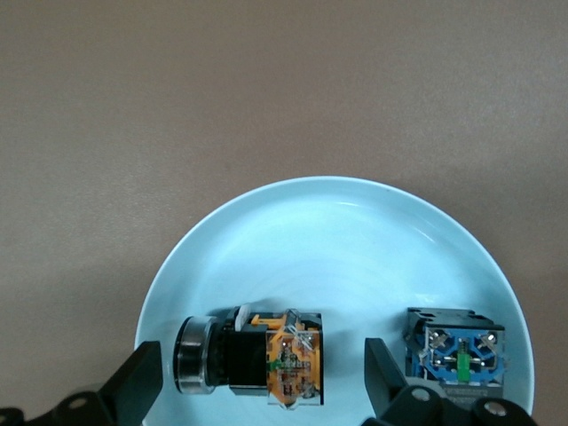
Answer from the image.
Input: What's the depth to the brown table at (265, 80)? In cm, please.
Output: 17.7
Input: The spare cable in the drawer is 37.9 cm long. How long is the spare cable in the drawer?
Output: 37.9 cm
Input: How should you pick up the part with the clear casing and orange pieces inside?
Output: Grip it gently around its sturdy black body, without squeezing the clear casing.
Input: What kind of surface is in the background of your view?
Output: A plain brown surface
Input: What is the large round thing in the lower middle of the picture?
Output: A plate
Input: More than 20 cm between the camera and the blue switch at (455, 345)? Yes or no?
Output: No.
